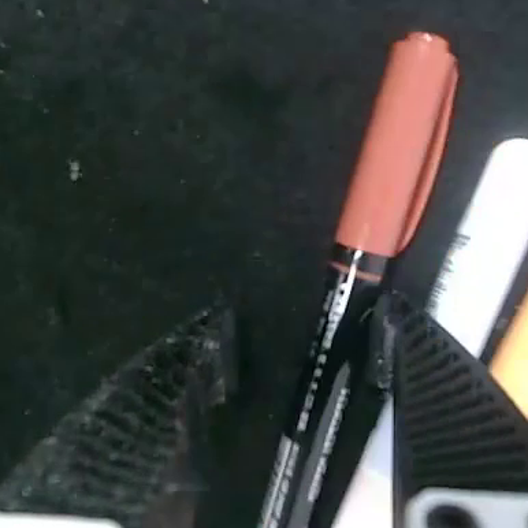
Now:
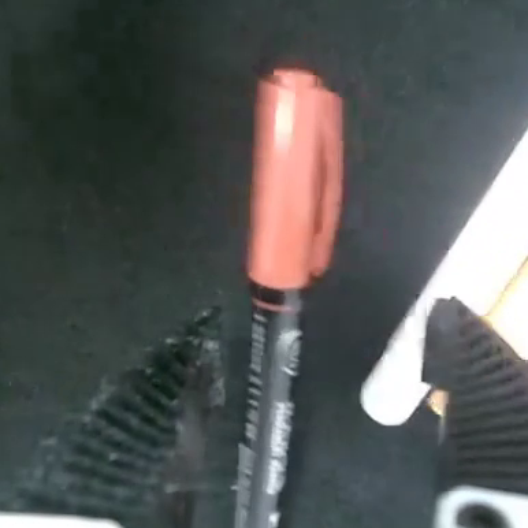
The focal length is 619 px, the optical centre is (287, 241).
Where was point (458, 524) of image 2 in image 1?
on the gripper
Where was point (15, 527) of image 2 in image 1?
on the gripper
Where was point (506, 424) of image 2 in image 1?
on the gripper
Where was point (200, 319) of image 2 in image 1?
on the gripper
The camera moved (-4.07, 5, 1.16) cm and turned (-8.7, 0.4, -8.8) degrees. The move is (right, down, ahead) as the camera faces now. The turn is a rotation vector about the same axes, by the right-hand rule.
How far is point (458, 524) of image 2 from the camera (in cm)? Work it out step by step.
In image 1: it moves with the camera, so can't triangulate
Depth ≈ 7.4 cm
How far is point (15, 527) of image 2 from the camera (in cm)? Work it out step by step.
In image 1: it moves with the camera, so can't triangulate
Depth ≈ 7.5 cm
